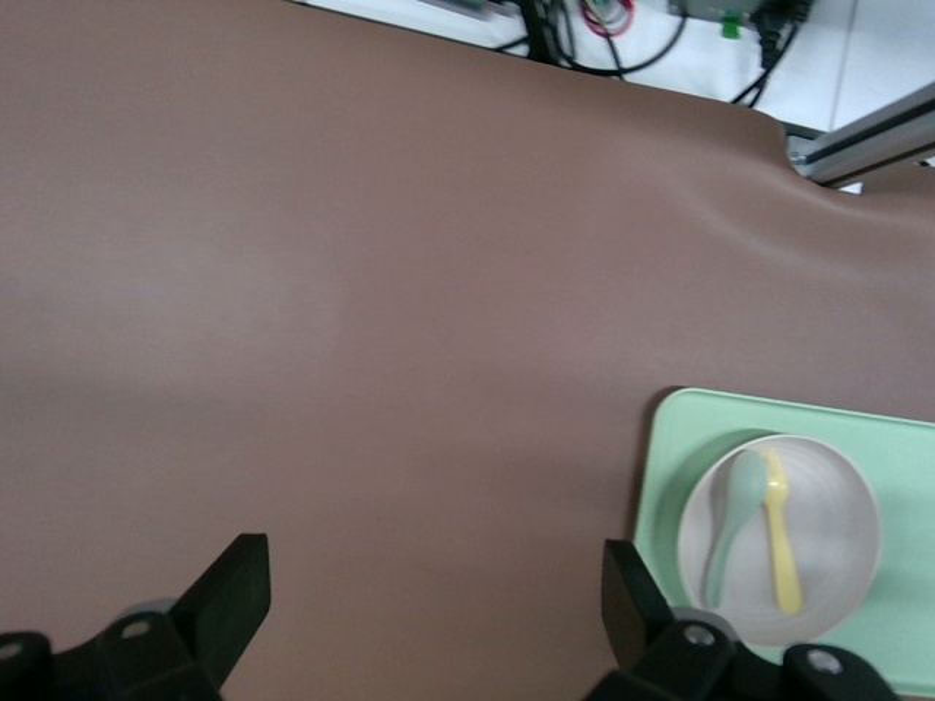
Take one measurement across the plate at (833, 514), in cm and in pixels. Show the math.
True size ≈ 18.8 cm
Edge pixels: (698, 481), (864, 596)
Size in pixels = √((864 - 698)² + (596 - 481)²) = 202 px
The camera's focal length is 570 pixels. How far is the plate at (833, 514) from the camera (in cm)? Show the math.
Distance = focal length · true size / size in pixels = 570 · 18.8 / 202 = 53.0 cm
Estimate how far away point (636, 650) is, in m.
0.117
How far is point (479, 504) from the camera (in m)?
0.501
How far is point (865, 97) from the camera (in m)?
0.542
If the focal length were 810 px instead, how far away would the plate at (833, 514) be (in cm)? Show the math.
Distance = focal length · true size / size in pixels = 810 · 18.8 / 202 = 75.4 cm
